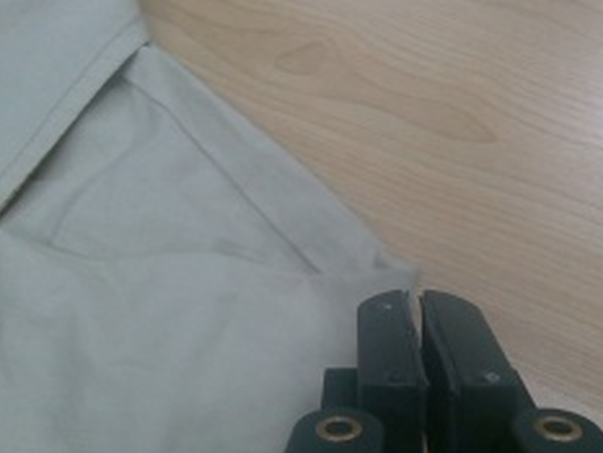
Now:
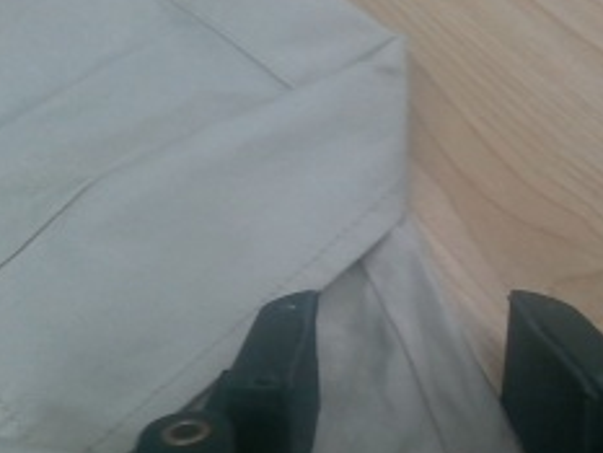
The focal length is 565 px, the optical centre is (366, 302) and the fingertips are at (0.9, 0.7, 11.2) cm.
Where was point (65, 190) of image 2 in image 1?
out of view
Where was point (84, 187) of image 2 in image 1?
out of view
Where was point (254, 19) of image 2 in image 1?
out of view
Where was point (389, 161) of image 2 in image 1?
[126, 0]
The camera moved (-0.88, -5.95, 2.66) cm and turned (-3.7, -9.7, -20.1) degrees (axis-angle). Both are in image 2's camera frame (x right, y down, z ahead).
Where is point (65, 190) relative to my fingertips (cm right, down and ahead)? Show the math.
Same point in image 1: out of view, so can't triangulate
Depth ≈ 9.7 cm
Right of the camera = (x - centre x) * depth / focal length = (65 - 366) * 9.7 / 565 = -5.2 cm
Down from the camera = (y - centre y) * depth / focal length = (190 - 302) * 9.7 / 565 = -1.9 cm
Offset = (right, down, depth) - fingertips = (-5.2, -1.9, 9.7) - (0.9, 0.7, 11.2) = (-6.1, -2.6, -1.5) cm
Between the fingers? no
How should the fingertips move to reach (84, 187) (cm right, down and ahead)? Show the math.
Same point in image 1: out of view, so can't triangulate
Depth ≈ 9.7 cm
Right of the camera = (x - centre x) * depth / focal length = (84 - 366) * 9.7 / 565 = -4.8 cm
Down from the camera = (y - centre y) * depth / focal length = (187 - 302) * 9.7 / 565 = -2.0 cm
Offset = (right, down, depth) - fingertips = (-4.8, -2.0, 9.7) - (0.9, 0.7, 11.2) = (-5.7, -2.7, -1.5) cm
Between the fingers? no
